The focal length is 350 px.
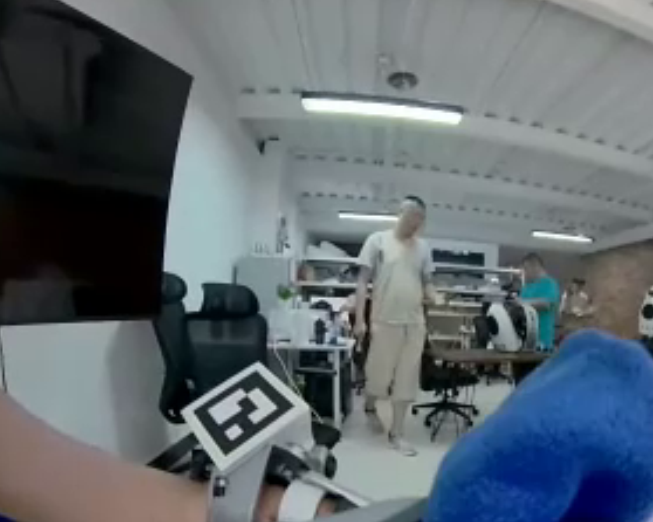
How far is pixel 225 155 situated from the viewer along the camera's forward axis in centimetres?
335.1

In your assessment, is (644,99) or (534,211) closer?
(644,99)

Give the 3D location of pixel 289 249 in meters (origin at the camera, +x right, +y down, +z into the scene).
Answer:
(-0.427, -0.135, 4.272)

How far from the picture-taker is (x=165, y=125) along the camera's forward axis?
104.2cm

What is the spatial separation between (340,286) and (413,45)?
3.199 m

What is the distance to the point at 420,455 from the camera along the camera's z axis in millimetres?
2240

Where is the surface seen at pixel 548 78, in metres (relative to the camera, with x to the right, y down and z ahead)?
(1.561, -1.510, 2.282)

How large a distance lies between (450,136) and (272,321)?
248.3 cm

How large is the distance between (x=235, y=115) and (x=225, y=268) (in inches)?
54.52

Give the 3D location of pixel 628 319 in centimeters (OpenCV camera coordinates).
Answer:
(431.6, 72.2, 382.0)

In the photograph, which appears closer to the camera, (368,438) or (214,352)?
(214,352)

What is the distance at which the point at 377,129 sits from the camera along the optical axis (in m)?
3.656

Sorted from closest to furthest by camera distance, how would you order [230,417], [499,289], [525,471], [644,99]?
[525,471] < [230,417] < [644,99] < [499,289]

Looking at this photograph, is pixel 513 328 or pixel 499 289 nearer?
pixel 513 328

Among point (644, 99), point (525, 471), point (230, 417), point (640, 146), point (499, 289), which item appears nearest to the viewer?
point (525, 471)

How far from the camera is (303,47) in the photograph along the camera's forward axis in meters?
2.655

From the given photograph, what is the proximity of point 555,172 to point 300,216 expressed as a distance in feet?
11.238

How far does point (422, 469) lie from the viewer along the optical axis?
2.031 metres

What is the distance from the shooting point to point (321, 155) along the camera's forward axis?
4505 mm

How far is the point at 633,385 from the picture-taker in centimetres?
5.7

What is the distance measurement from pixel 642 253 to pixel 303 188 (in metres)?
5.092

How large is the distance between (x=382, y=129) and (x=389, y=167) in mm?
877

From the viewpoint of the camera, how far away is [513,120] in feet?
9.753
